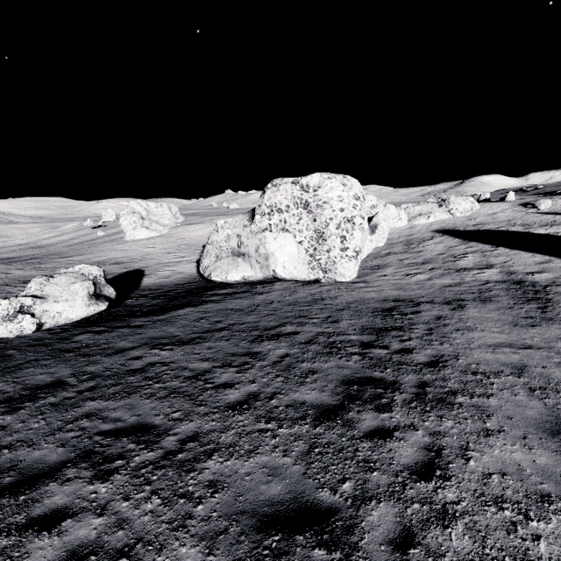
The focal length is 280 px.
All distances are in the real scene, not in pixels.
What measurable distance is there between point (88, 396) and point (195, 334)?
4.66m

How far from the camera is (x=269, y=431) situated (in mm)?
5977

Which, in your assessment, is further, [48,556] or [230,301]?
[230,301]

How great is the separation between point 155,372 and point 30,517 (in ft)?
14.6

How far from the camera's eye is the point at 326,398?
7012 millimetres

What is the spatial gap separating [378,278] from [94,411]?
1715 cm

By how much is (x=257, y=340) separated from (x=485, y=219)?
110ft

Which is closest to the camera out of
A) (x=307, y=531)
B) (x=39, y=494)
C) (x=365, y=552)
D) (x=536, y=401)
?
(x=365, y=552)

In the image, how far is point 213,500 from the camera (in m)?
4.50

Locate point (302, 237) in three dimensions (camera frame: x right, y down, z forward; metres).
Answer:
(1.44, -2.80, 18.09)

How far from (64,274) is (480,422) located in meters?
20.1

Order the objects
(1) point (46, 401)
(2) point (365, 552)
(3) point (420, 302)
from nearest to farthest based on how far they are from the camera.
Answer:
(2) point (365, 552) < (1) point (46, 401) < (3) point (420, 302)

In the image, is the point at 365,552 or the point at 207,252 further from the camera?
the point at 207,252

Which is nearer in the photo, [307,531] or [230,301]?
[307,531]

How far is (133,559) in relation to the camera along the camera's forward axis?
12.3ft

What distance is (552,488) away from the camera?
446cm

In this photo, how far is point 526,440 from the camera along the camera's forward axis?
5.43 metres

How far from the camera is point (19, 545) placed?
13.0 ft

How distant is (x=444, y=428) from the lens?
5824mm

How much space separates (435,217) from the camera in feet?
115

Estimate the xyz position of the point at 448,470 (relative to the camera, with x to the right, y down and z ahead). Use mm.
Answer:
(2906, 3285, 4855)

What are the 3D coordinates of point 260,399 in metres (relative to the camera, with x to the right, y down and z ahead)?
(-0.50, 3.01, 7.11)

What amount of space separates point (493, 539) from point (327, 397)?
12.2ft
